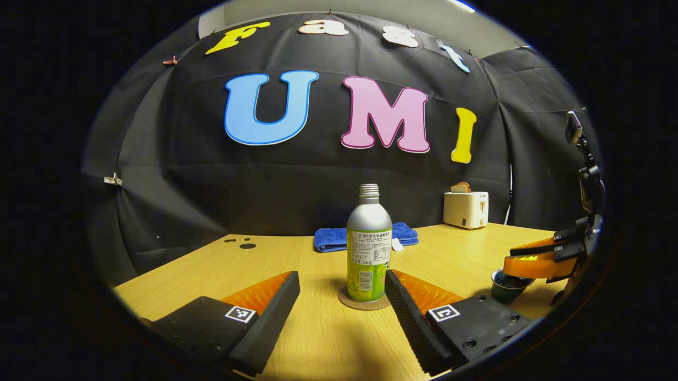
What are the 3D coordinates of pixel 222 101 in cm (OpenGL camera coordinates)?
(-40.1, 34.7, -43.0)

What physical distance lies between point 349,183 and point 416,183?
274mm

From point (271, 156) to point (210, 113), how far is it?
30.5 cm

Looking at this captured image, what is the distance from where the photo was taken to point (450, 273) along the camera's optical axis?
10.61 inches

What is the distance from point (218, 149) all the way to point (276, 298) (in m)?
0.567

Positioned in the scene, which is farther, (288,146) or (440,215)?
(440,215)

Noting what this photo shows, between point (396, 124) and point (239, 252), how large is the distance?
68.7 cm

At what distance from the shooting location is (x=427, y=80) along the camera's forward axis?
0.554 m

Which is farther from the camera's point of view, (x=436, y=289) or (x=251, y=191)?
(x=251, y=191)

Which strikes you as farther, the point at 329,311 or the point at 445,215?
the point at 445,215

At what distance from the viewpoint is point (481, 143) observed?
0.671 meters

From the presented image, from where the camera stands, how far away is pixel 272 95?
0.468 metres

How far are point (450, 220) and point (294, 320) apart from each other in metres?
0.762

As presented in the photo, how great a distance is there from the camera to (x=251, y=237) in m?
0.569

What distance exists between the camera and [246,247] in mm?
466

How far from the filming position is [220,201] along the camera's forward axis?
0.509 meters

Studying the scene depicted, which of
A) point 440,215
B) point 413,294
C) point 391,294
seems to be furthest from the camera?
point 440,215

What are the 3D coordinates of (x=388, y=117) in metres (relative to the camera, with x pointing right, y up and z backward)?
(0.172, 0.289, -0.544)

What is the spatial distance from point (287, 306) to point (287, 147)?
50.1 centimetres

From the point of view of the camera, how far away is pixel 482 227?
1.852ft

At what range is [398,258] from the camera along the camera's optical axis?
0.394m

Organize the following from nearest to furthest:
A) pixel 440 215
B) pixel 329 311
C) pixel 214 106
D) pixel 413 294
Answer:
pixel 413 294, pixel 329 311, pixel 214 106, pixel 440 215

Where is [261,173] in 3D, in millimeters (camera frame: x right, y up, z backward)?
(-249, 61, -522)
